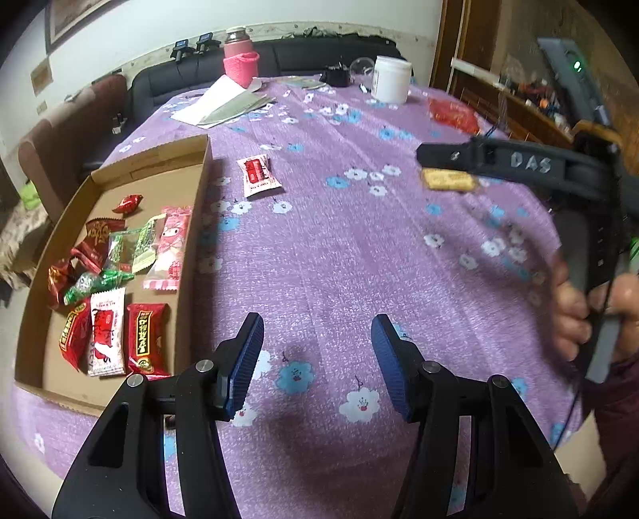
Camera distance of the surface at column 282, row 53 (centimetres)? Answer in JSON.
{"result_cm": 105.8}

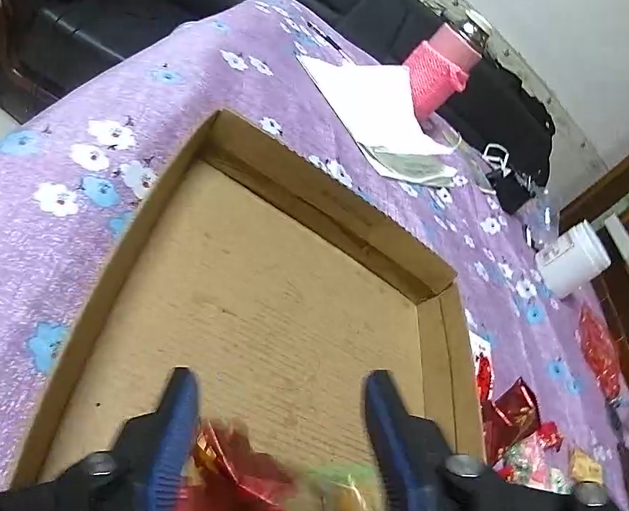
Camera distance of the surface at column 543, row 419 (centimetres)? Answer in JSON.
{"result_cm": 37.7}

